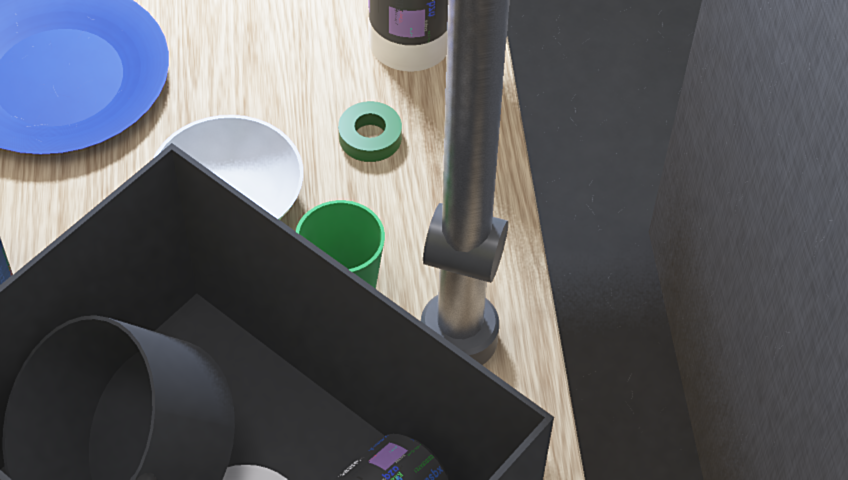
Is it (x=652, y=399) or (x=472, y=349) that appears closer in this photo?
(x=472, y=349)

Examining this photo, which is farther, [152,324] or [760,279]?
[760,279]

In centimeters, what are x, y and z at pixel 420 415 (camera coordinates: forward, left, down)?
(134.1, 0.3, 14.7)

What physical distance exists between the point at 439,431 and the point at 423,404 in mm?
31

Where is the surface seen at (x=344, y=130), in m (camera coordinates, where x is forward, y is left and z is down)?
(1.604, 0.080, -0.110)

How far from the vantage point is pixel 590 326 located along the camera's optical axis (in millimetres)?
2496

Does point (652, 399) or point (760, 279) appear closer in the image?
point (760, 279)

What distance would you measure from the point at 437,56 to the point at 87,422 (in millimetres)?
548

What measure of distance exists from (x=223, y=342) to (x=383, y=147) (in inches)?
10.36

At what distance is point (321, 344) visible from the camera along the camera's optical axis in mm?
1385

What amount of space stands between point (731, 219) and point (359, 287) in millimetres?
951

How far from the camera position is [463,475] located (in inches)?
53.64

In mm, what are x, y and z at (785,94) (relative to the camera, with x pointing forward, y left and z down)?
(1826, -412, -166)

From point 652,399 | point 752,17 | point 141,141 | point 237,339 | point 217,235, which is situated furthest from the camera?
point 652,399

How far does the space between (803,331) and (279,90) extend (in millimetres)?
657

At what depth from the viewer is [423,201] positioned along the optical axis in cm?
157.8

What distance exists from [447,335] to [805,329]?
21.65 inches

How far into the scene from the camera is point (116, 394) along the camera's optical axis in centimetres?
137.5

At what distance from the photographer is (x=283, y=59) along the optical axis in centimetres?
168.2

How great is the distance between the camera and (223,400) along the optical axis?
4.242 ft

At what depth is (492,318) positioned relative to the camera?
4.787 feet

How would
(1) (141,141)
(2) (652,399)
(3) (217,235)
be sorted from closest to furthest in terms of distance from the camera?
(3) (217,235)
(1) (141,141)
(2) (652,399)

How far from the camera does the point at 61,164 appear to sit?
1596mm
